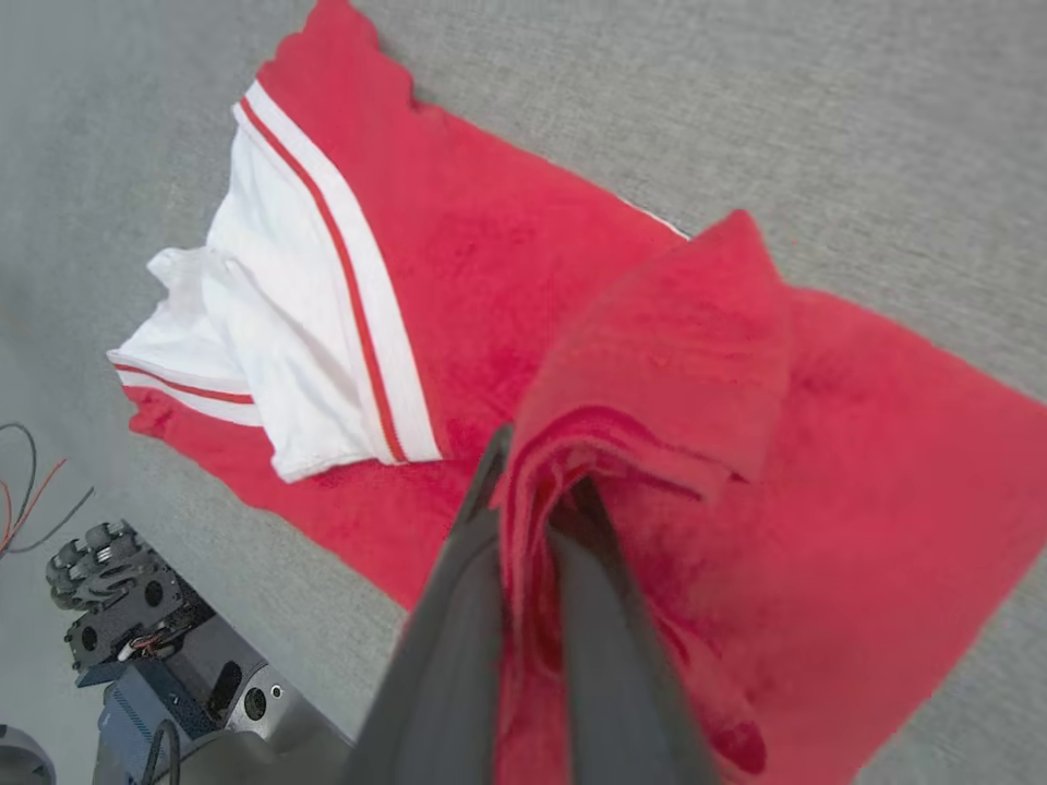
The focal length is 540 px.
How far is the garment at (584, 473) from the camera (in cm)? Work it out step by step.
True size: about 28.0 cm
Edge pixels: (207, 243), (934, 687)
Apparent size = sqrt((934 - 207)^2 + (687 - 243)^2) = 852 px
Depth = focal length * true size / apparent size = 540 * 28.0 / 852 = 17.7 cm
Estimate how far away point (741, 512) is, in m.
0.145
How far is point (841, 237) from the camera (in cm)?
14.9
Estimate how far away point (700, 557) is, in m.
0.147
